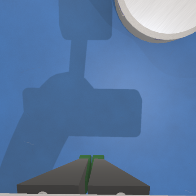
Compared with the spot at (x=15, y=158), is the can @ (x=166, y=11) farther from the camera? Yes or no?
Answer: no
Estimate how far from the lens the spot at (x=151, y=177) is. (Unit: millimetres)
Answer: 204 millimetres
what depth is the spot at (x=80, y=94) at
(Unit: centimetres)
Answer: 19.0 centimetres
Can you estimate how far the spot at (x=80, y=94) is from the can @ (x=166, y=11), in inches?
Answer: 4.2 inches
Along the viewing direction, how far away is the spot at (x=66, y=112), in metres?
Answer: 0.195 metres
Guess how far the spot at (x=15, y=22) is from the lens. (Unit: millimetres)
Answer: 181 millimetres
